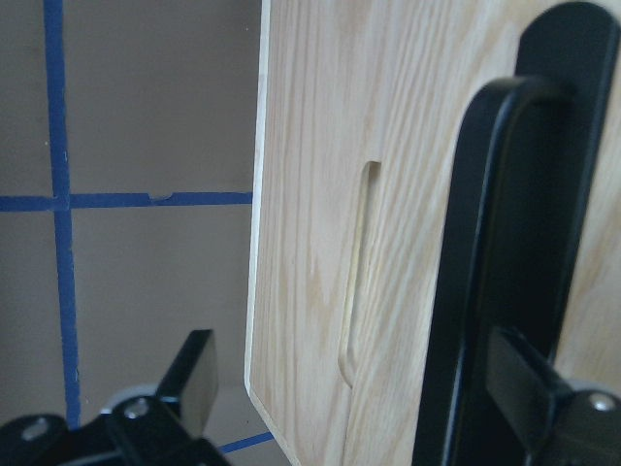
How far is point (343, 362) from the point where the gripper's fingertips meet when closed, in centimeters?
9.6

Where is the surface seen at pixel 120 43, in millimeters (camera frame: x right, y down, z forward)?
(-125, -119, 286)

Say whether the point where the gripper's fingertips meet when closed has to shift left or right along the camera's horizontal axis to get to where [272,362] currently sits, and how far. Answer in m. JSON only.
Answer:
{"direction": "left", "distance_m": 0.046}

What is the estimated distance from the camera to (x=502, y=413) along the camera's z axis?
0.443 ft

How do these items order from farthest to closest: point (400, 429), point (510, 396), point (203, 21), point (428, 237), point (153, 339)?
1. point (153, 339)
2. point (203, 21)
3. point (400, 429)
4. point (428, 237)
5. point (510, 396)

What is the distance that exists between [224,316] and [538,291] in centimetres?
28.2

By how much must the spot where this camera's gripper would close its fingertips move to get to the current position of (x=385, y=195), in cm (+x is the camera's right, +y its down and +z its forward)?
(2.0, -5.5, 5.0)

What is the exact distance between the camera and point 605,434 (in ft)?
0.296

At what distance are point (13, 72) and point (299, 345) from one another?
9.35 inches

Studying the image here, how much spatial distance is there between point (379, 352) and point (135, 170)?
20.7 centimetres

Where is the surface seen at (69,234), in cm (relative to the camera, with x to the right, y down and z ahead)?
(-16.7, 0.2, 30.3)

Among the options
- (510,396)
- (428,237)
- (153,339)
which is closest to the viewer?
(510,396)

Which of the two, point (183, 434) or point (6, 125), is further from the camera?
point (6, 125)

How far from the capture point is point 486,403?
5.58 inches

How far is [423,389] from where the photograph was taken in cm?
15.2

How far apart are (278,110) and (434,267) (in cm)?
17.2

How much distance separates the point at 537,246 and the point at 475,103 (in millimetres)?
48

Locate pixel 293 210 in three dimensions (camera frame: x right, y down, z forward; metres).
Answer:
(-0.016, -0.014, 0.295)

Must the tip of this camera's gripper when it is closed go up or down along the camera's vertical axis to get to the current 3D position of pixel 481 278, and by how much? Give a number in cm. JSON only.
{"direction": "up", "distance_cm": 2.5}

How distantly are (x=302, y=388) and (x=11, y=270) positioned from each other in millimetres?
203

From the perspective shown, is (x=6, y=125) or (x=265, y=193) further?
(x=265, y=193)

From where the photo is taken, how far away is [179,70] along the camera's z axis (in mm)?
306

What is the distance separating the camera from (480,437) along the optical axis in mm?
143

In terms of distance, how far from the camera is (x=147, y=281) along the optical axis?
338 millimetres

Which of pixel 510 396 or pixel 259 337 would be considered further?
pixel 259 337

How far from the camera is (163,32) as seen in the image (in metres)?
0.295

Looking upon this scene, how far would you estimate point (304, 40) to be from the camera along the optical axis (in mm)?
271
